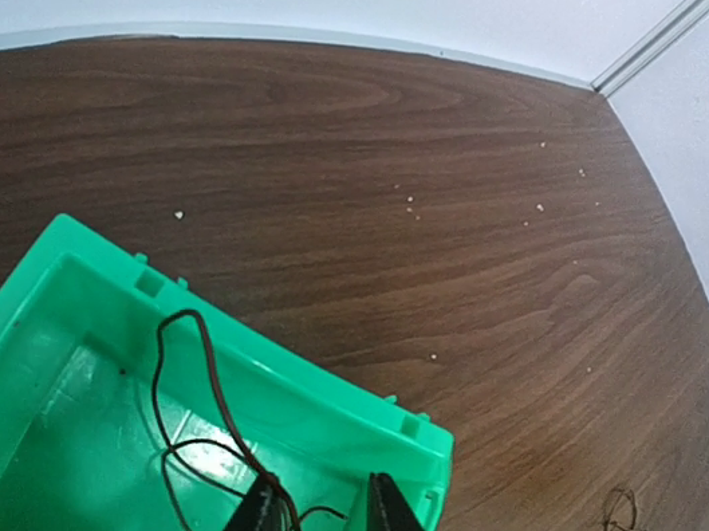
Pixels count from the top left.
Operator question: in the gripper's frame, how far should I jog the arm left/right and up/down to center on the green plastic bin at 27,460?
You'd move 118 millimeters left and 45 millimeters down.
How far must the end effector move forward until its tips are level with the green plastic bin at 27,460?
32 millimeters from the fingertips.
